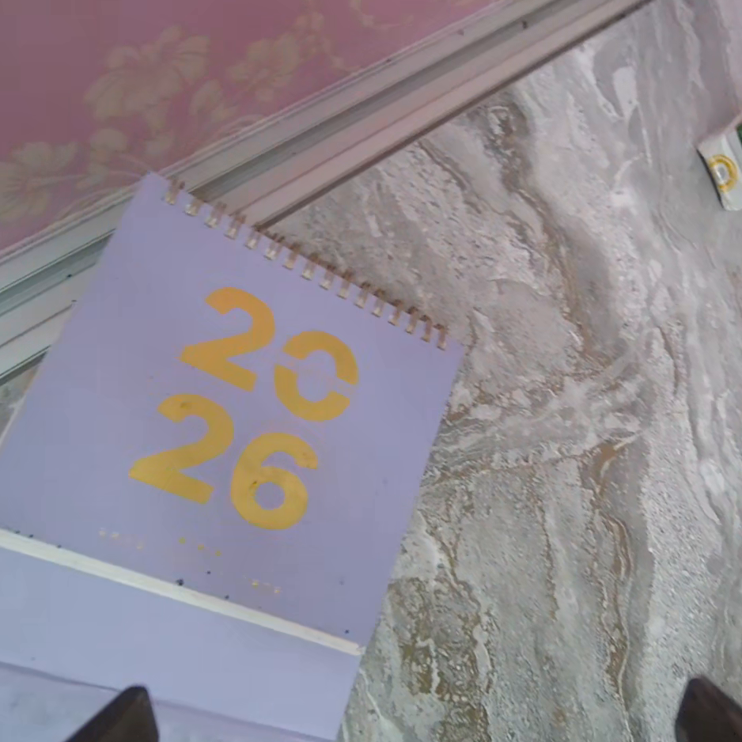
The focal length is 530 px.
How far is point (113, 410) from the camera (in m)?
0.194
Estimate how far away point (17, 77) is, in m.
0.169
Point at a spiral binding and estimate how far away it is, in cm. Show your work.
Location: (370, 300)
Edge pixels: (168, 190), (446, 340)
Span in pixels = sqrt((446 - 168)**2 + (340 - 190)**2) = 316 px
Physical span ~ 13.0 cm
Distance from the camera = focal length * physical span / span in pixels = 530 * 13.0 / 316 = 21.8 cm
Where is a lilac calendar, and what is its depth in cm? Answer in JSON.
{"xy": [185, 517], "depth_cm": 20.0}
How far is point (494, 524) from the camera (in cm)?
26.7
